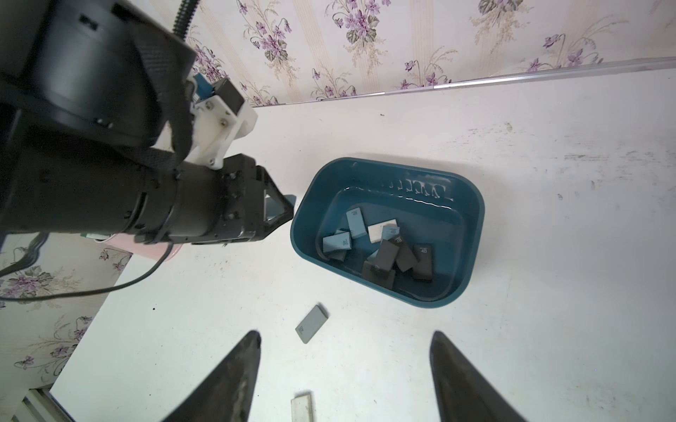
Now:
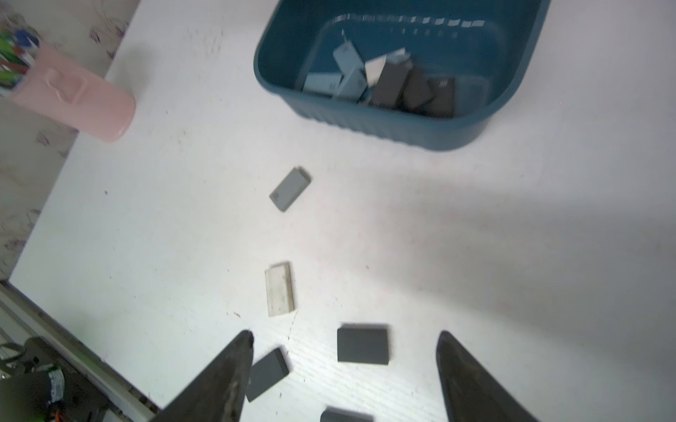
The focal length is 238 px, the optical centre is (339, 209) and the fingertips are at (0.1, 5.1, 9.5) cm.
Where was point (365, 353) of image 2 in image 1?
out of view
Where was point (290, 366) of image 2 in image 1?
out of view
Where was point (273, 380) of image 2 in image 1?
out of view
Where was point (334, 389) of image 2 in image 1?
out of view
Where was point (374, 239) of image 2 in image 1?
[380, 375]
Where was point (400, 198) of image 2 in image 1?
[398, 339]
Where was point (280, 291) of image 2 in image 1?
[303, 421]
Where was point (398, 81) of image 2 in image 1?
[392, 253]
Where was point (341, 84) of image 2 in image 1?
[351, 241]
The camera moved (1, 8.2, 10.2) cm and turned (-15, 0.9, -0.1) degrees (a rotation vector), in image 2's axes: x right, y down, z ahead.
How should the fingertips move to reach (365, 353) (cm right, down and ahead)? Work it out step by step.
In image 1: out of view, so can't triangulate
Estimated depth ~ 20.4 cm
Right of the camera ~ 2.2 cm
Down from the camera ~ 11.6 cm
Offset = (right, down, depth) - fingertips = (2.2, 11.6, 20.4) - (0.1, 5.1, 9.5) = (2.1, 6.5, 10.9) cm
Is that point where the fingertips would close? no
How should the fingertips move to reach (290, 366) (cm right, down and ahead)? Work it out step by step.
In image 1: out of view, so can't triangulate
Estimated depth ~ 23.0 cm
Right of the camera ~ -4.8 cm
Down from the camera ~ 14.3 cm
Offset = (right, down, depth) - fingertips = (-4.8, 14.3, 23.0) - (0.1, 5.1, 9.5) = (-4.9, 9.2, 13.5) cm
Is that point where the fingertips would close? no
